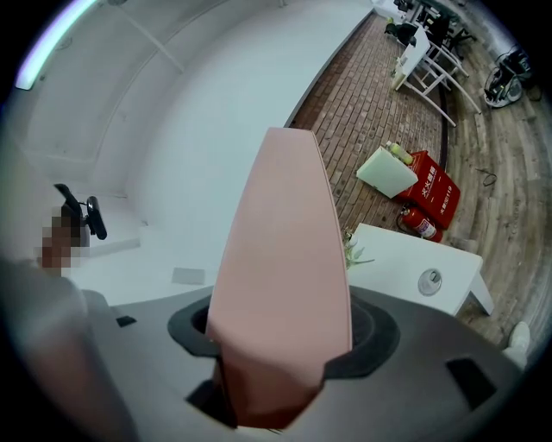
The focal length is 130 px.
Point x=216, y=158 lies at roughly 83.5 cm from the camera.
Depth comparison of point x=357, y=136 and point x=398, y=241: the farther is point x=357, y=136.
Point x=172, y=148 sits 89.2 cm from the camera.
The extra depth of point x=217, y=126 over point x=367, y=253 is 34.8 cm.
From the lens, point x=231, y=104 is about 80.2 cm away.
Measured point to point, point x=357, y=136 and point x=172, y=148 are 153.5 cm apart.
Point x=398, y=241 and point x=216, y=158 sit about 109.9 cm from each other.
